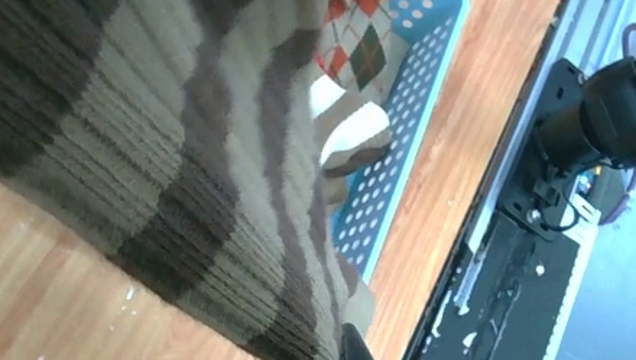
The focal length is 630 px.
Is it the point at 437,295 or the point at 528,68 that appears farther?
the point at 528,68

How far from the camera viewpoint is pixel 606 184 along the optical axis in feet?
2.14

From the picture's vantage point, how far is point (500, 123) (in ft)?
2.03

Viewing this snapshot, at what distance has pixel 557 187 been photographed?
613mm

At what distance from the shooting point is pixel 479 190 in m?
0.59

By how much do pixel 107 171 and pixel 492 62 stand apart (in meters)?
0.62

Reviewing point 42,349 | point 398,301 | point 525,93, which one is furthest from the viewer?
point 525,93

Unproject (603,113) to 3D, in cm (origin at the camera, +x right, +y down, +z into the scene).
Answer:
(24.0, -5.5, 52.7)

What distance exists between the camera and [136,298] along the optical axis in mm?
433

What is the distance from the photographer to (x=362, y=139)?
18.20 inches

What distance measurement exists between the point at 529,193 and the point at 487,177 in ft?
0.15

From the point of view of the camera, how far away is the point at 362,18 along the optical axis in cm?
52.3

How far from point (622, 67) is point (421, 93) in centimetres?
16.9

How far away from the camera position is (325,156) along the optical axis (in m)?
0.46

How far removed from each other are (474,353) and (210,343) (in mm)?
234

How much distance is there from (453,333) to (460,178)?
0.14 m

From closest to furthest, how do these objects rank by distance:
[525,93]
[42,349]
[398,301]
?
1. [42,349]
2. [398,301]
3. [525,93]

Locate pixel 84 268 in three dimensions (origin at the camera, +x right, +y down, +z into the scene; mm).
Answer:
(-159, 61, 425)

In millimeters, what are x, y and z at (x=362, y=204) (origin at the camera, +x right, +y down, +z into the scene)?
(34, 20, 480)

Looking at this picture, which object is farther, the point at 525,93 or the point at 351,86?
the point at 525,93

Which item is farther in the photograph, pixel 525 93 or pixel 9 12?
pixel 525 93

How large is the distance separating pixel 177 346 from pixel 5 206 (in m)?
0.15

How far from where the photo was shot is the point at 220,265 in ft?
0.24
